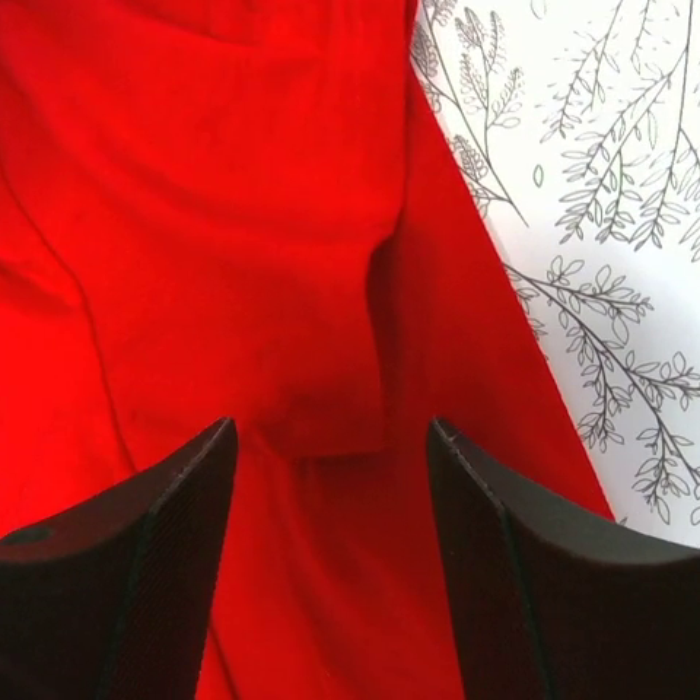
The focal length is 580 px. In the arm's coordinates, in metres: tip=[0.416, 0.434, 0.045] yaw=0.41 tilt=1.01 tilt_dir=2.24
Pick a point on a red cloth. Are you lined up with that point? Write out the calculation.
Red cloth: at (175, 215)
Going straight down, the gripper lands at: (350, 428)
Gap right in the picture ≈ -0.057 m
Gap up in the picture ≈ 0.067 m
Picture right, in the arm's axes = (cos(yaw), sin(yaw)) = (cos(0.41), sin(0.41)) = (0.917, 0.399)
Picture up, in the arm's axes = (-sin(yaw), cos(yaw)) = (-0.399, 0.917)
Move = gap right × picture right + gap up × picture up = -0.057 × (0.917, 0.399) + 0.067 × (-0.399, 0.917) = (-0.079, 0.039) m
New position = tip + move = (0.416, 0.434) + (-0.079, 0.039) = (0.337, 0.473) m
Distance to move = √((-0.079)² + 0.039²) = 0.088 m
Lined up (within 0.02 m)? 0.088 ≥ 0.02, so no
